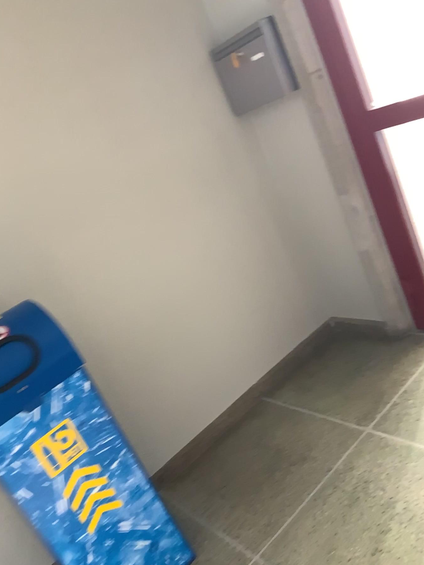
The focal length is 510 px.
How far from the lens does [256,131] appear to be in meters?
2.57

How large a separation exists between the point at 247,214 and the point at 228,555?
1544 mm

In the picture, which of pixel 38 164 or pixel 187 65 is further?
pixel 187 65

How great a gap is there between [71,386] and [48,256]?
26.1 inches

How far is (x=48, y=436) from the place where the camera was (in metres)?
1.52

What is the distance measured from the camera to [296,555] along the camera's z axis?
64.9 inches

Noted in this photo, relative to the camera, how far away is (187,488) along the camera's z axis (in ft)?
7.16

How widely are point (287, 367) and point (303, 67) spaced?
1.48m

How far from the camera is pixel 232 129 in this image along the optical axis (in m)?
2.53

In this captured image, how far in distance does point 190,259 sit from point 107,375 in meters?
0.65

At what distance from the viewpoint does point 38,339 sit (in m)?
1.52

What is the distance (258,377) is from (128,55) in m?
1.66

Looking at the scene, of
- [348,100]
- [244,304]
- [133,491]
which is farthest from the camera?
[244,304]

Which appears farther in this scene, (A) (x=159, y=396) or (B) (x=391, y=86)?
(B) (x=391, y=86)

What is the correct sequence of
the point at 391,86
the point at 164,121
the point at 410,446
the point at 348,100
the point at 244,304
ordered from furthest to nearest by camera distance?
the point at 391,86
the point at 244,304
the point at 164,121
the point at 348,100
the point at 410,446

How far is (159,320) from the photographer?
231 centimetres

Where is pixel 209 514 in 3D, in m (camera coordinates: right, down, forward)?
(-0.01, 0.91, 1.99)

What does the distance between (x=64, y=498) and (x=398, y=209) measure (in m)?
1.78

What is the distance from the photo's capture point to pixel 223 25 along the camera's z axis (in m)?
2.36

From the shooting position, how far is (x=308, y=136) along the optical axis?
231cm

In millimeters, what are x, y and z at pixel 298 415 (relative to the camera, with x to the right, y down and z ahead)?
(401, 613, 2329)

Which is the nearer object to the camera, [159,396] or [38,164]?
[38,164]

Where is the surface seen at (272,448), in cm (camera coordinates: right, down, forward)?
(26, 72, 219)
